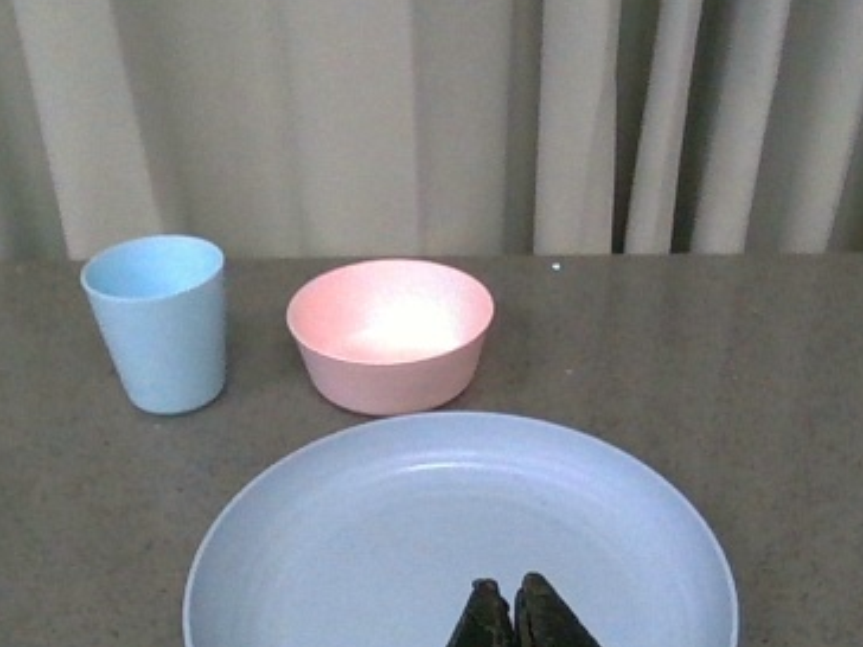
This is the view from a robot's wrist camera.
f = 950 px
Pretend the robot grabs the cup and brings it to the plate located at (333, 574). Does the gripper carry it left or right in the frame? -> right
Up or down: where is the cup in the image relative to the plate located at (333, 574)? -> up
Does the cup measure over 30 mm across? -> yes
